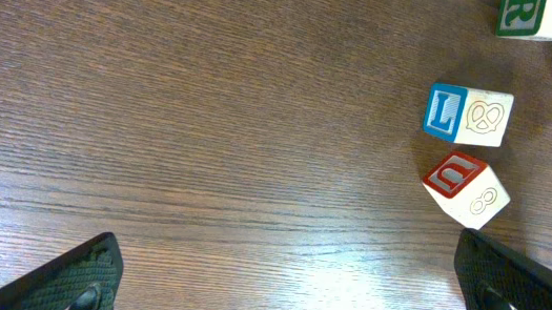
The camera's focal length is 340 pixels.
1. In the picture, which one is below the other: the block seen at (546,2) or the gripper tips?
In the picture, the gripper tips are below the block seen at (546,2).
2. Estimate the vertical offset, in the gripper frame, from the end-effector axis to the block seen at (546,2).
You'd move 5.4 cm up.
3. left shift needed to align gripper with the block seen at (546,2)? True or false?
false
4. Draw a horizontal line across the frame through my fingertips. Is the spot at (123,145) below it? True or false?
False.
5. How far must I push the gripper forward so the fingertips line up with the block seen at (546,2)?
11.5 cm from the fingertips.
